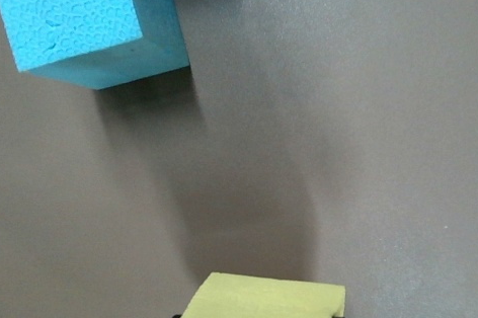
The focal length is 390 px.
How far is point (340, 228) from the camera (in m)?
0.227
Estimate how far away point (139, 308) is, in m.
0.248
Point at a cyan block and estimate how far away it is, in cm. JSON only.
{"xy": [90, 18], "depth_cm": 16.2}
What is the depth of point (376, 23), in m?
0.208
